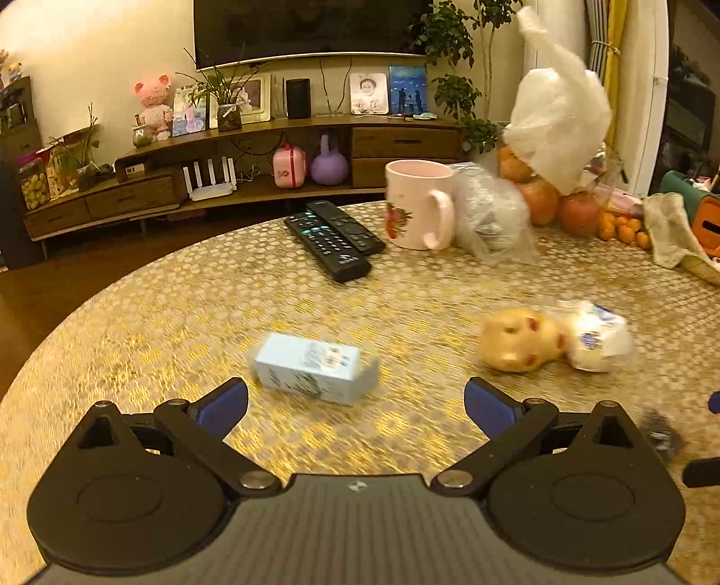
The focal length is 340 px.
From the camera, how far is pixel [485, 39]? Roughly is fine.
124 cm
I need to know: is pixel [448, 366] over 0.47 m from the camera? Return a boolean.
False
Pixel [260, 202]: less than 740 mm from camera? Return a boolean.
False
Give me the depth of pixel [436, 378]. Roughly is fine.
25 cm
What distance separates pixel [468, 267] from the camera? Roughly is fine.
37 cm
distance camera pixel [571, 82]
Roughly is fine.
24 cm
